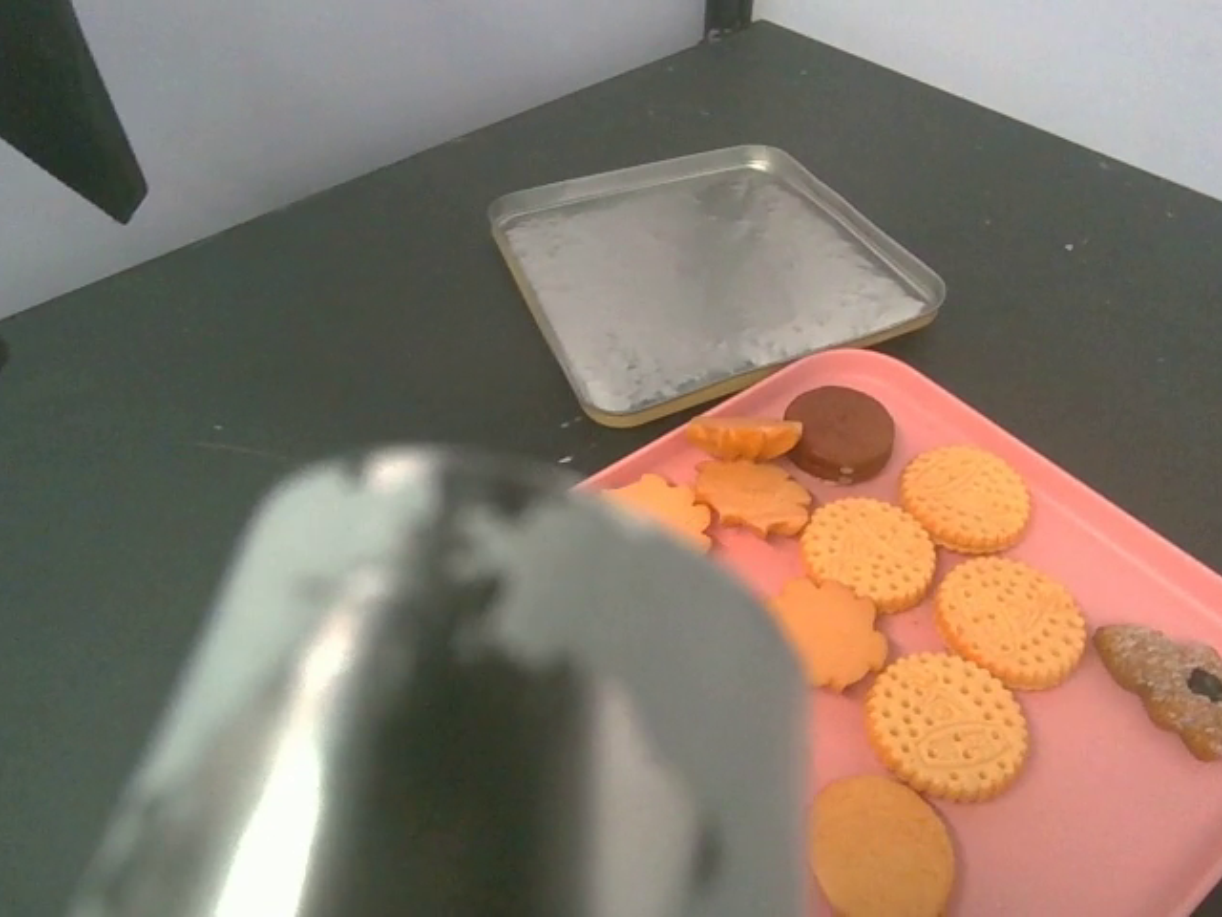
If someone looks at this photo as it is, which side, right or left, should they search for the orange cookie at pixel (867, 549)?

Right

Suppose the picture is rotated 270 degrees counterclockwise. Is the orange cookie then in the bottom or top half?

Bottom

